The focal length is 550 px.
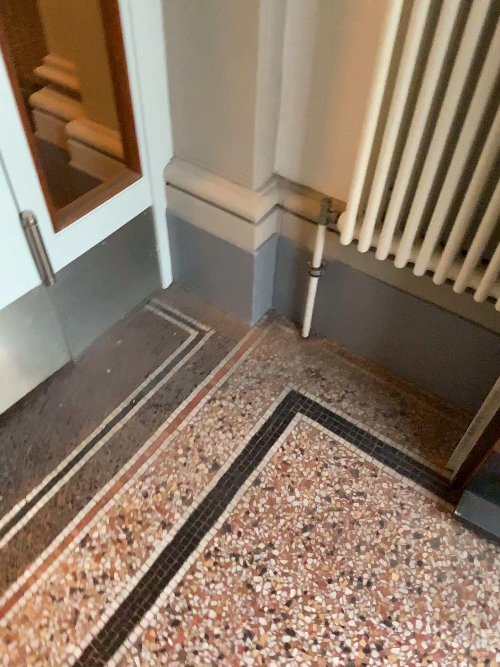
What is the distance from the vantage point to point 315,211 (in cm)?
139

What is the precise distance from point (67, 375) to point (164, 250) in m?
0.46

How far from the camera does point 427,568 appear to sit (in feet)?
4.03

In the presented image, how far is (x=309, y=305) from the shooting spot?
5.25ft

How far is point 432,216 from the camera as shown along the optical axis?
3.75 feet

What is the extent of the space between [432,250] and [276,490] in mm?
664

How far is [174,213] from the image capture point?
1575mm

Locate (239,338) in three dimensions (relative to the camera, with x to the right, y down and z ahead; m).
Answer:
(-0.03, 0.04, 1.65)

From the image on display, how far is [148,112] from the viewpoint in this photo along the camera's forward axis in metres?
1.35

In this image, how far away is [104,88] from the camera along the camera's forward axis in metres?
1.49

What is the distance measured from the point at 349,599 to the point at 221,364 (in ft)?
2.25

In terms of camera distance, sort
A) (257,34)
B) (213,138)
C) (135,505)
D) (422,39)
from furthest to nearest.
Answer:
(213,138) > (135,505) > (257,34) > (422,39)

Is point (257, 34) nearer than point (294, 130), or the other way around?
point (257, 34)

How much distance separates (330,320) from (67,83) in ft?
3.49

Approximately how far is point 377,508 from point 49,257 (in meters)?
0.98

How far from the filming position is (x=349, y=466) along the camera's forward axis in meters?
1.38

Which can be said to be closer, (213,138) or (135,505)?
(135,505)

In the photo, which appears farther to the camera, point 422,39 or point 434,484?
point 434,484

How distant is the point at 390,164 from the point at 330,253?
0.36 metres

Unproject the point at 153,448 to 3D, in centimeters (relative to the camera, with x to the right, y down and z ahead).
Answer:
(-24, 31, 140)

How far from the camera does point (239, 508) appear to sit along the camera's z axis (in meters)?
1.30

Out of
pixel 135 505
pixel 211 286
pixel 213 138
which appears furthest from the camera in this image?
pixel 211 286

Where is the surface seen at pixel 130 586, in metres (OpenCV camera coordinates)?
(-0.25, 0.55, 1.18)
